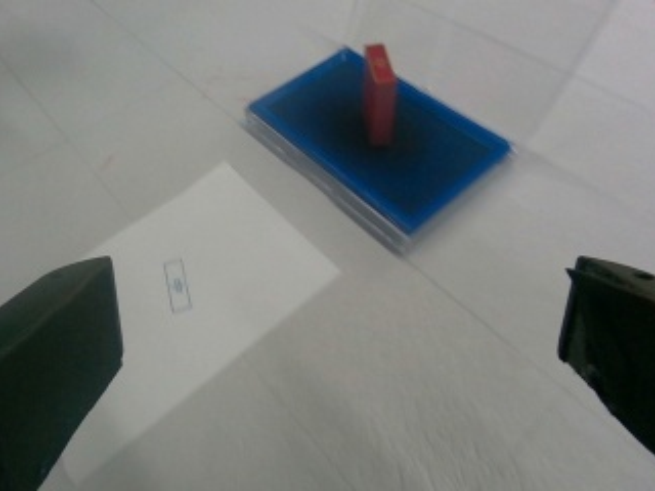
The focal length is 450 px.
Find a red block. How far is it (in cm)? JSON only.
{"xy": [381, 82], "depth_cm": 21.8}
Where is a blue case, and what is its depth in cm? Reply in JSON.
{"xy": [394, 183], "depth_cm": 23.3}
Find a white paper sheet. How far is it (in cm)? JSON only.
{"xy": [217, 269], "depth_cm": 23.2}
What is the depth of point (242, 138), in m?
0.284
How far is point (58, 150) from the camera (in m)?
0.292
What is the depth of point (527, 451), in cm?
17.4
